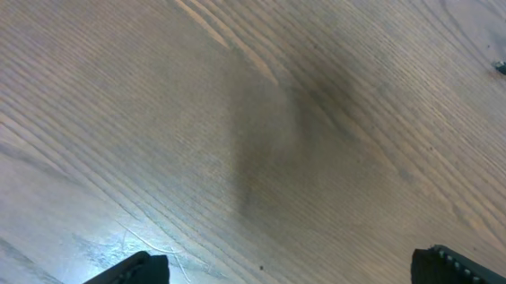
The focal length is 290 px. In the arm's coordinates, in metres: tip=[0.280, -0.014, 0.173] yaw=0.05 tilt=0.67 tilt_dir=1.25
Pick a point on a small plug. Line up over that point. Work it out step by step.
Small plug: at (503, 67)
Where the gripper would land: (233, 229)
Error right in the picture ~ 0.340 m
Error up in the picture ~ 0.203 m
Picture right, in the arm's axes = (cos(yaw), sin(yaw)) = (cos(0.05), sin(0.05)) = (0.999, 0.050)
Picture up, in the arm's axes = (-sin(yaw), cos(yaw)) = (-0.050, 0.999)
Move = error right * picture right + error up * picture up = 0.340 * (0.999, 0.050) + 0.203 * (-0.050, 0.999) = (0.330, 0.220) m
Goal = tip + move = (0.280, -0.014) + (0.330, 0.220) = (0.610, 0.206) m
Distance to move = sqrt(0.330**2 + 0.220**2) = 0.397 m
Lined up already (within 0.02 m)? 0.397 >= 0.02, so no
